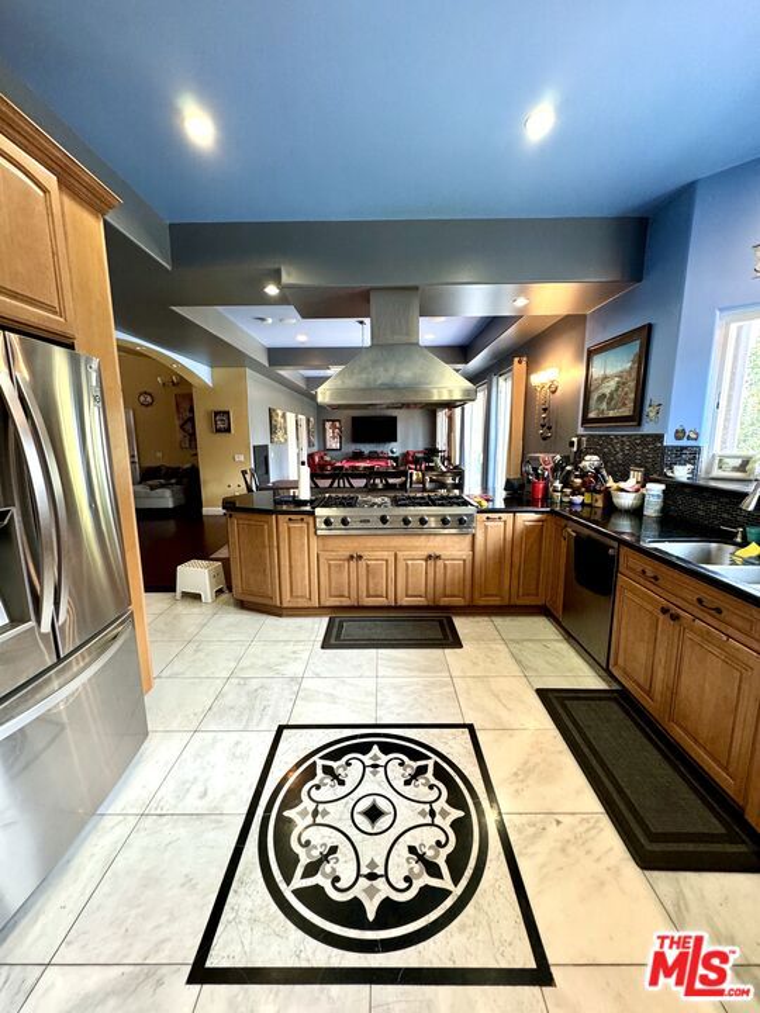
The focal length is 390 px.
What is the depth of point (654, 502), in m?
2.607
